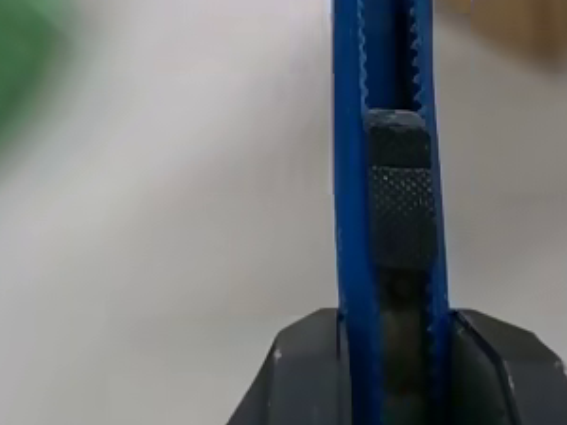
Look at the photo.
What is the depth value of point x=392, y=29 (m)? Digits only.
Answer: 0.110
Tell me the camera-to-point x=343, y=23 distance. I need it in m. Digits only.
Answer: 0.112
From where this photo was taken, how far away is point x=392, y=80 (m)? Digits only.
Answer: 0.107
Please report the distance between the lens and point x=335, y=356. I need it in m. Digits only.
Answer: 0.076
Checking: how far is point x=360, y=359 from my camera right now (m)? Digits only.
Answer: 0.087
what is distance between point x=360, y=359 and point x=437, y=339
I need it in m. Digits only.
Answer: 0.010
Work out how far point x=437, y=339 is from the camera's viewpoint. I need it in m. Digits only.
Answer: 0.087
